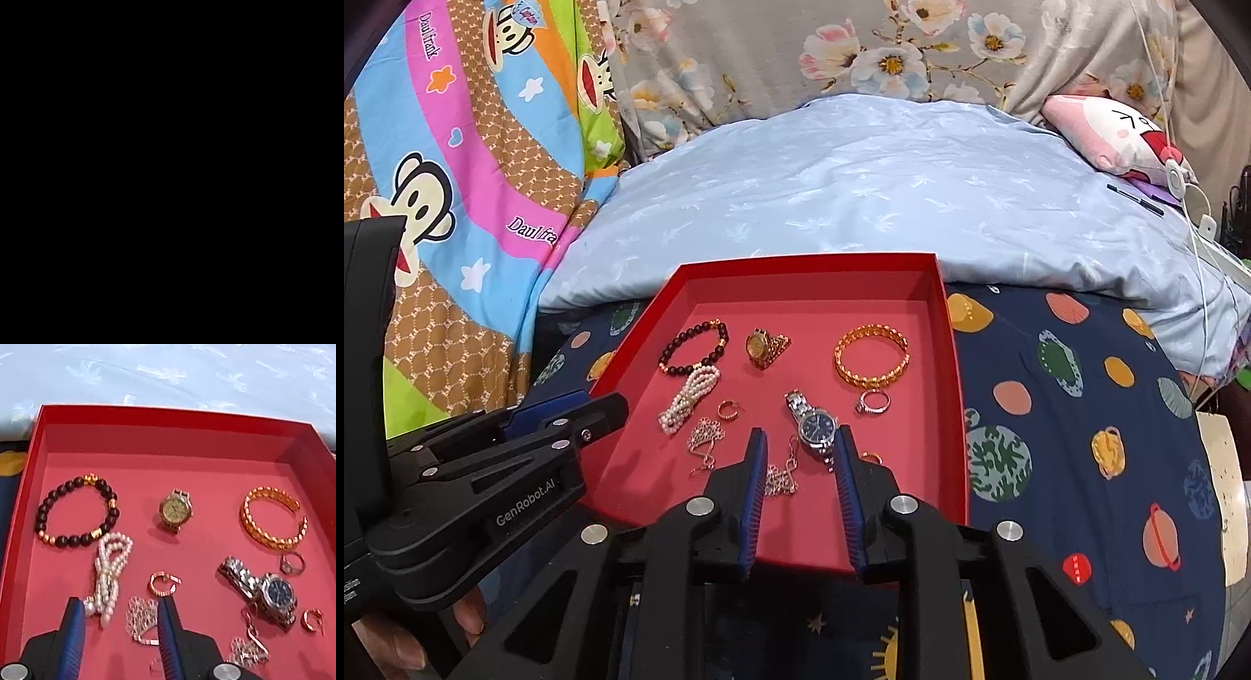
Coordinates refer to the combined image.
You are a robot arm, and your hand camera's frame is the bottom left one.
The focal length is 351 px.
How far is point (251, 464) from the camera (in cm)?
30.3
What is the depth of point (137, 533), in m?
0.245
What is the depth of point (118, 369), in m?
0.332
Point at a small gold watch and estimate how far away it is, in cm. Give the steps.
Position in the image: (175, 509)
Edge pixels: (162, 525), (189, 495)
Apparent size = √((189 - 162)² + (525 - 495)²) = 40 px
True size ≈ 2.7 cm
Depth = focal length × true size / apparent size = 351 × 2.7 / 40 = 23.7 cm
